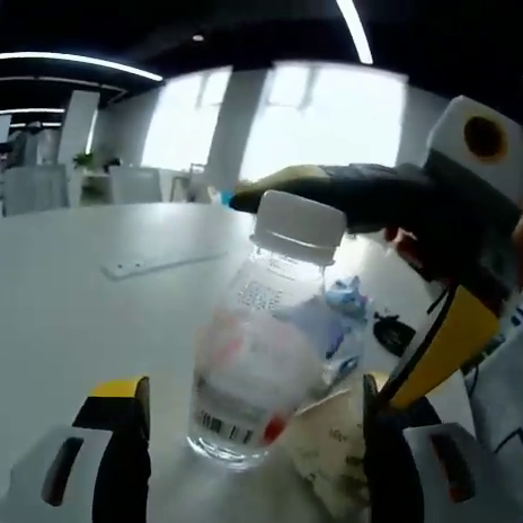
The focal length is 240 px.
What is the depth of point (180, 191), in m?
2.969
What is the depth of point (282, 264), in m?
0.082
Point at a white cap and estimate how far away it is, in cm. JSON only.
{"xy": [300, 228], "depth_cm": 7.5}
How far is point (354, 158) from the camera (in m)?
2.125
